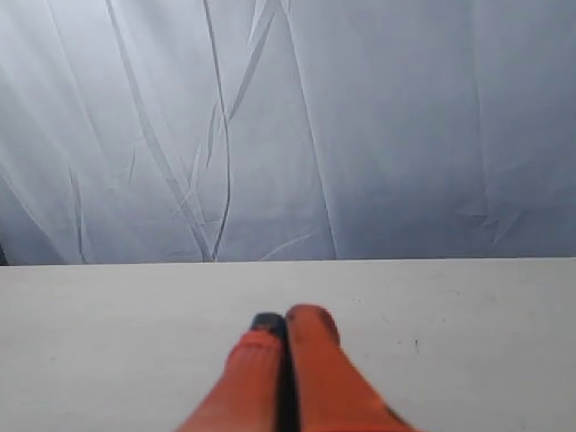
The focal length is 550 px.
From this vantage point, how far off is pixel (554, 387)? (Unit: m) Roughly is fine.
I'd estimate 0.56 m.
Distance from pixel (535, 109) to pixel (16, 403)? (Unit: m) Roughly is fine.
About 0.72 m.
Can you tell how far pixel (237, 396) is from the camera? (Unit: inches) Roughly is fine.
It's about 3 in away.
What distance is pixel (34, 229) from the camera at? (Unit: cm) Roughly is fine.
Close to 98 cm.
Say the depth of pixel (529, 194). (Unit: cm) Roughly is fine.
Its depth is about 79 cm.
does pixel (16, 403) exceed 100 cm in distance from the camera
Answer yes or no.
no
